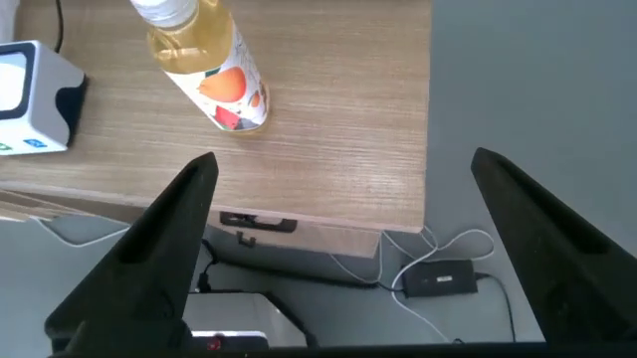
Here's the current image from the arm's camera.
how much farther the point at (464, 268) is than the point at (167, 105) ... 55 cm
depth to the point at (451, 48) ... 122 cm
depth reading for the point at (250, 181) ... 35 cm
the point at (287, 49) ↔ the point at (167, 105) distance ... 16 cm
